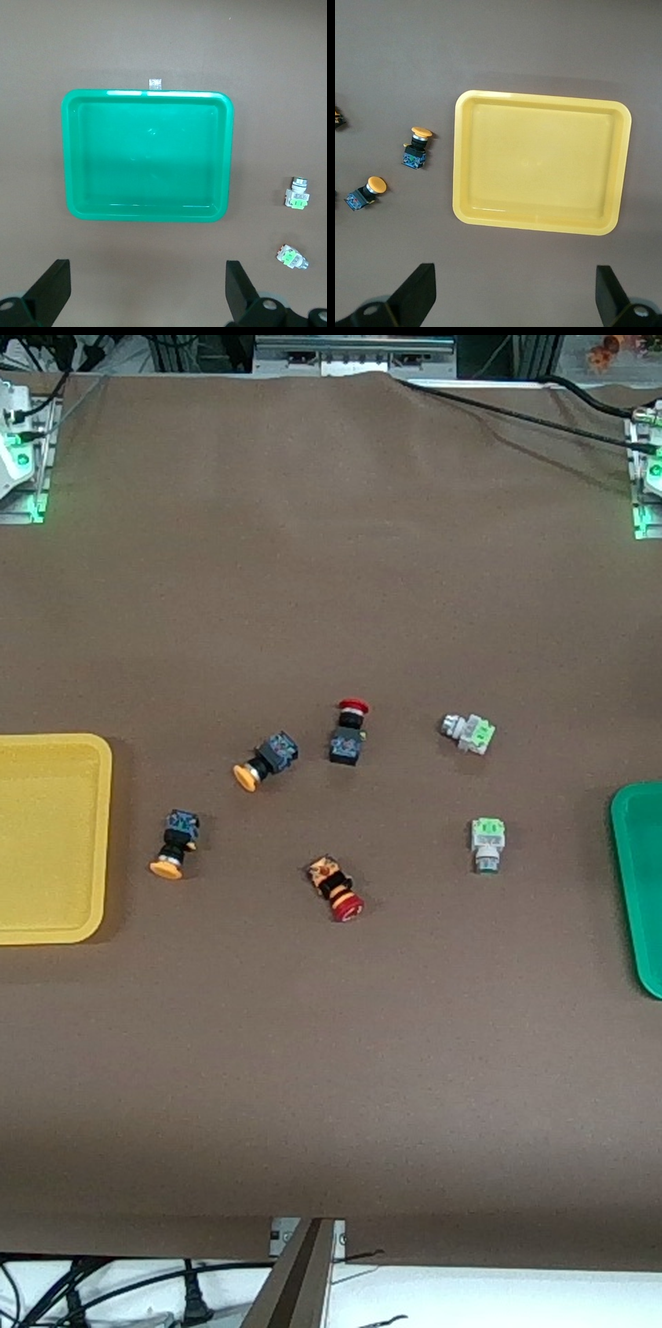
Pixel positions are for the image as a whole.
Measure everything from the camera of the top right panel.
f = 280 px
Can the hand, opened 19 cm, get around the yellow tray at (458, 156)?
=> no
